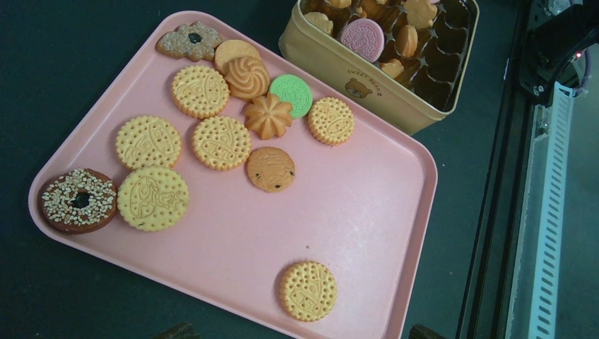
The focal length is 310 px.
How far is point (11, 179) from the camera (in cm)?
20.9
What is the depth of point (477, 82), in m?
0.414
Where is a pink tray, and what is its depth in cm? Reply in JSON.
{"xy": [346, 220], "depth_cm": 28.9}
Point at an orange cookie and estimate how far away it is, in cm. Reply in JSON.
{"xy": [234, 49], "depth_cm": 28.2}
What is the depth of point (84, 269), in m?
0.211
